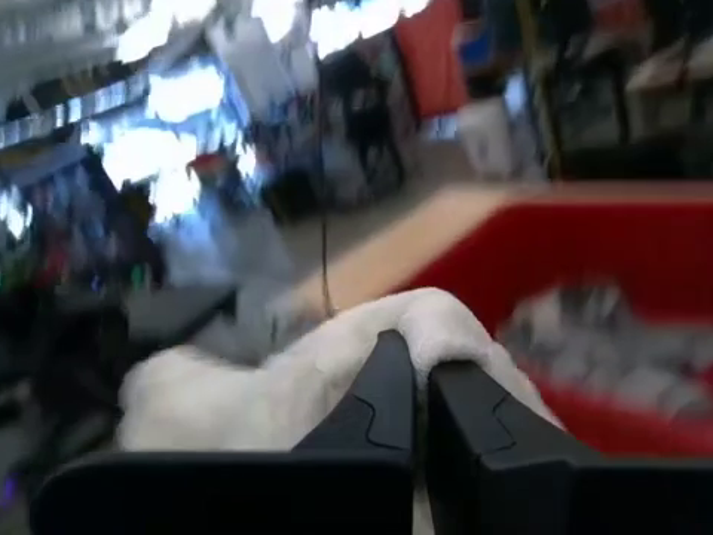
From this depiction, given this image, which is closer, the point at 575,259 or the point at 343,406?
the point at 343,406

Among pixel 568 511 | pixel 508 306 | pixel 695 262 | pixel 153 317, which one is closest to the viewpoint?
pixel 568 511

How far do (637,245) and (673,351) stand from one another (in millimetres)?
178

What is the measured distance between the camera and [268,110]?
432.3 cm

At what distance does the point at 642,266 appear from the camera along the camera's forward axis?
2.565 ft

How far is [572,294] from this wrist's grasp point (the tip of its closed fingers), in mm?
833

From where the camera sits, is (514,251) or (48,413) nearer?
(48,413)

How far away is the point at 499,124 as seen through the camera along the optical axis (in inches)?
139.70

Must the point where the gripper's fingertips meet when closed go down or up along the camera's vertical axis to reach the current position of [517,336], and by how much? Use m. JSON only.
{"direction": "down", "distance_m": 0.104}

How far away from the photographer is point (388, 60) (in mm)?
4199

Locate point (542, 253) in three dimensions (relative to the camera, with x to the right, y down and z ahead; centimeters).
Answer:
(35.3, -2.6, 91.0)

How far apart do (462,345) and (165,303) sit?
152.6cm

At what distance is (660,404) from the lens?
612 millimetres

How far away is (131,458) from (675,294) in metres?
0.90

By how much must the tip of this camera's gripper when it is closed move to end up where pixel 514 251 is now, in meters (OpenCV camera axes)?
(0.294, -0.049, 0.824)

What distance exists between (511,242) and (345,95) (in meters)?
3.67

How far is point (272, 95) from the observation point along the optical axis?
4.29 metres

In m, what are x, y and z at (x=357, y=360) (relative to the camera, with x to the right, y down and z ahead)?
(0.000, 0.021, 0.111)

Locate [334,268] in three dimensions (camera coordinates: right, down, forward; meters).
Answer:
(-0.069, 0.003, 1.573)

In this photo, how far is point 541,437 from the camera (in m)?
0.06

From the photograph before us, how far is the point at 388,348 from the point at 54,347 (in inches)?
19.23

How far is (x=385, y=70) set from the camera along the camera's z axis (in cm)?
422.6

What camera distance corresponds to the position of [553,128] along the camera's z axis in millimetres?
3018

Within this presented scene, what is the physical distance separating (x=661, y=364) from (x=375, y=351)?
29.11 inches

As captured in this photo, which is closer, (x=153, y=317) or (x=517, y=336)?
(x=517, y=336)

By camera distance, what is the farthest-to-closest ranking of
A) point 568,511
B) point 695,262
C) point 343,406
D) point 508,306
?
point 508,306 → point 695,262 → point 343,406 → point 568,511

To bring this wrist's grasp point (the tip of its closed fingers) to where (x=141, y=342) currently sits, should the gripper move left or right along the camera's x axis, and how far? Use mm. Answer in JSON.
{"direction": "left", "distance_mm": 261}
